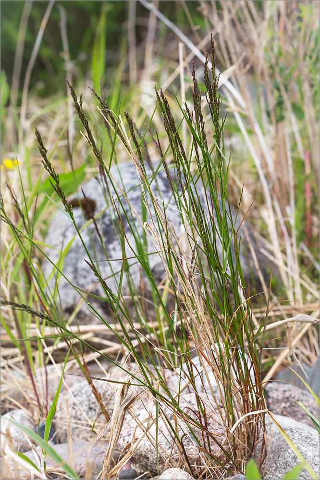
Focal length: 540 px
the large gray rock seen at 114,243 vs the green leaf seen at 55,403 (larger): large gray rock
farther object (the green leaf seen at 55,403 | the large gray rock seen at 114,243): large gray rock
